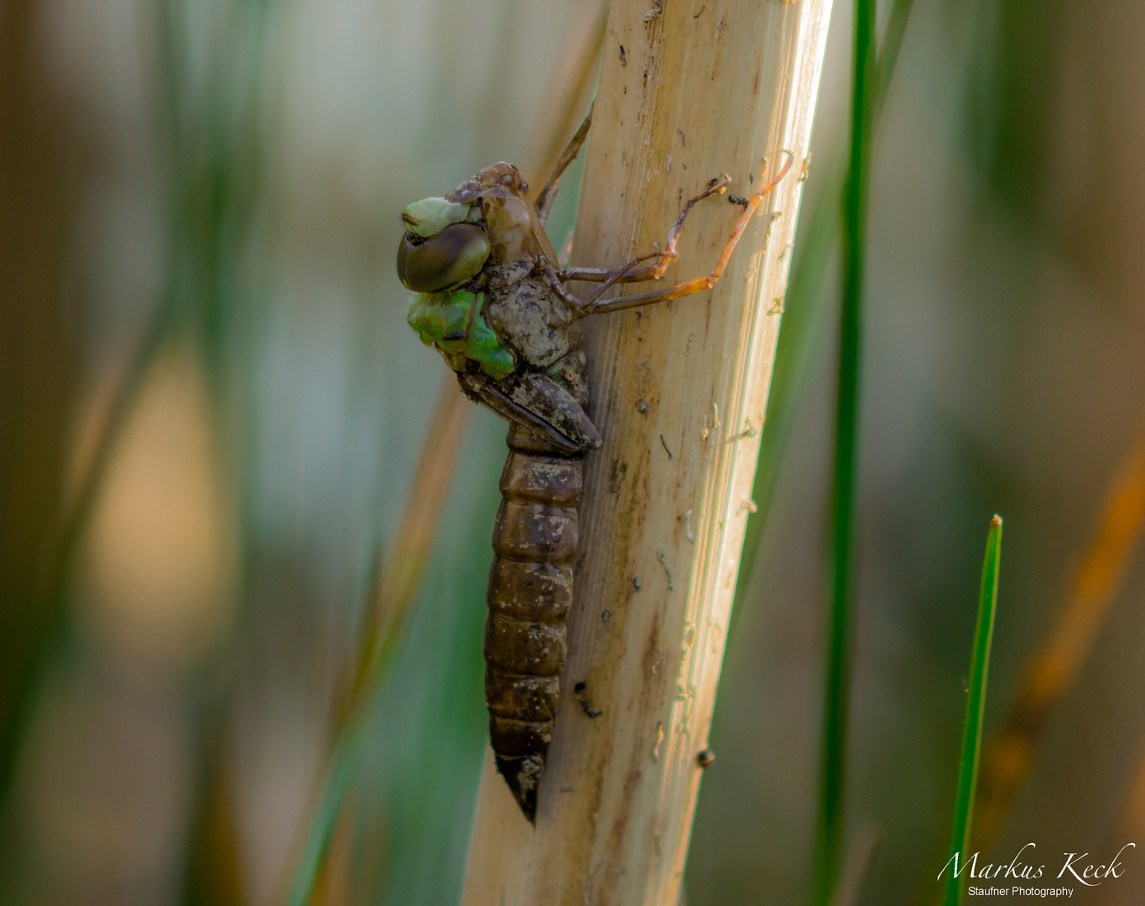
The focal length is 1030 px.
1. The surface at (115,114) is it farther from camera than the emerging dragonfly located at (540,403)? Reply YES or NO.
YES.
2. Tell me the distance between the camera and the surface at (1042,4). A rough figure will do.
3 in.
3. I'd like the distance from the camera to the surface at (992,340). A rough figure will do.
4 in.
